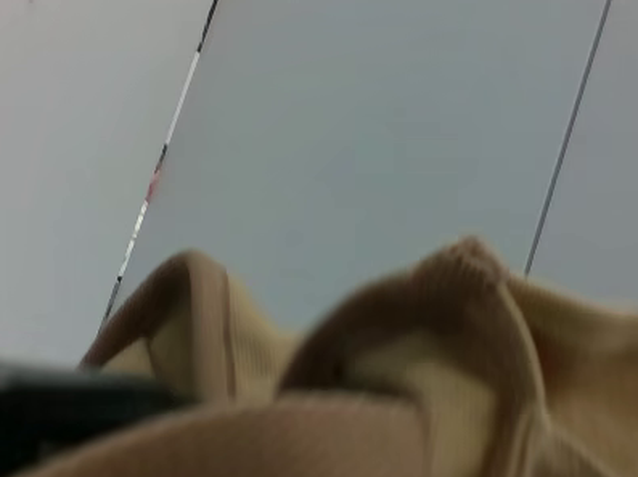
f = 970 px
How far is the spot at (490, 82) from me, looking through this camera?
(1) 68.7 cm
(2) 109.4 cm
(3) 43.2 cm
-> (1) 68.7 cm
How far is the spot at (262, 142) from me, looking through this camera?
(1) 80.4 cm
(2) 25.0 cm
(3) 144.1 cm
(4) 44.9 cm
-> (1) 80.4 cm
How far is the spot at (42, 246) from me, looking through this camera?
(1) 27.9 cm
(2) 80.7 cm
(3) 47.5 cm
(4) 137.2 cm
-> (2) 80.7 cm
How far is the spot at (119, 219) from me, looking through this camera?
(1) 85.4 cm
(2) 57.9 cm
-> (1) 85.4 cm
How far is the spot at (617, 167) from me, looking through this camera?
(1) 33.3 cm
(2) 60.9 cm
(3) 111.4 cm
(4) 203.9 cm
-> (2) 60.9 cm
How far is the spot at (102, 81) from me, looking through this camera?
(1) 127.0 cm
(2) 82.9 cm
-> (2) 82.9 cm
